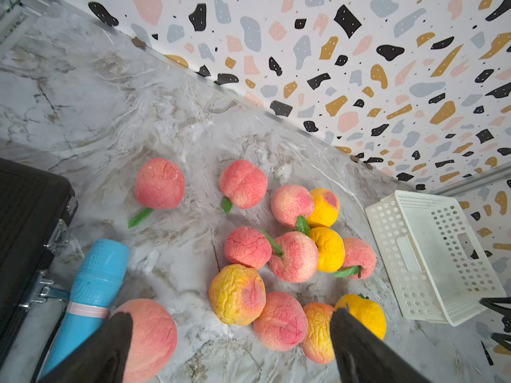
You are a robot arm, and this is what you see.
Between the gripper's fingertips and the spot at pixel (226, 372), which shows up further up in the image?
the gripper's fingertips
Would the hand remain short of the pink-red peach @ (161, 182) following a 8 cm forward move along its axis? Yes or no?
yes
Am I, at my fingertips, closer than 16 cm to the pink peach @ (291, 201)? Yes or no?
no
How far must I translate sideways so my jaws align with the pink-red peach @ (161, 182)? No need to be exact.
left by 9 cm
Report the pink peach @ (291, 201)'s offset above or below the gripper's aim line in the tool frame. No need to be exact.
down by 7 cm
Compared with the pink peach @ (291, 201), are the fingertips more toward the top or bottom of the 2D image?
bottom
